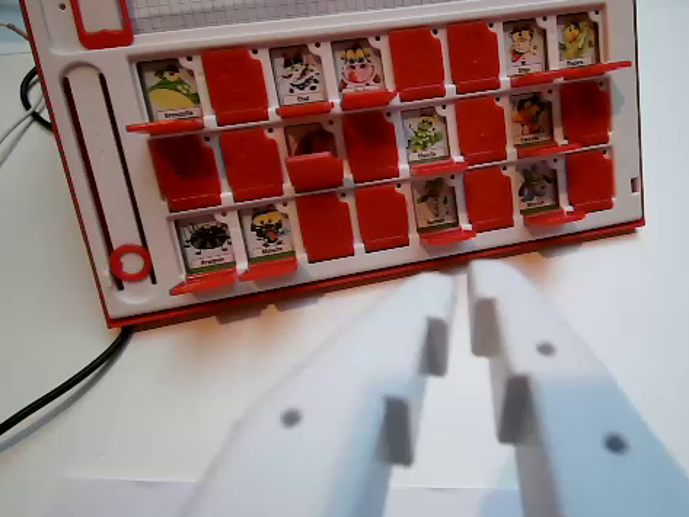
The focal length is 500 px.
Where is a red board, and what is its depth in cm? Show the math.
Position in the image: (251, 150)
Endpoints: (247, 130), (257, 198)
Apparent span = √((257 − 247)² + (198 − 130)²) = 69 px
Physical span ≈ 3.5 cm
Distance from the camera = focal length × physical span / apparent span = 500 × 3.5 / 69 = 25.4 cm
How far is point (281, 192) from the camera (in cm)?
26.5
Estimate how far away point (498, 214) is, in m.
0.291
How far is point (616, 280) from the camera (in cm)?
29.6
